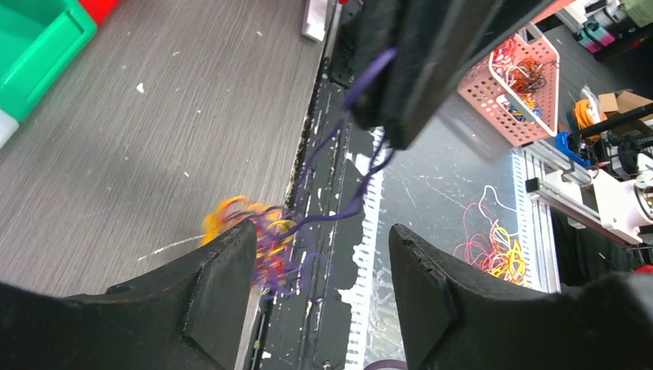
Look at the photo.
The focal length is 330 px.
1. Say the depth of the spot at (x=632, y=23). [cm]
369.6 cm
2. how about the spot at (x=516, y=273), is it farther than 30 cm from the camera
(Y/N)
Y
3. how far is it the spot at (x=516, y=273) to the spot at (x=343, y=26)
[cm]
50.2 cm
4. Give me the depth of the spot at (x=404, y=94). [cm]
6.6 cm
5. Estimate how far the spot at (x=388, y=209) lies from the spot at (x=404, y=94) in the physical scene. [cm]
42.9 cm
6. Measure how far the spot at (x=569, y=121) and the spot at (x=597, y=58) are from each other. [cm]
176.5 cm
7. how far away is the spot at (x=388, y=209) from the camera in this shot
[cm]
48.5 cm
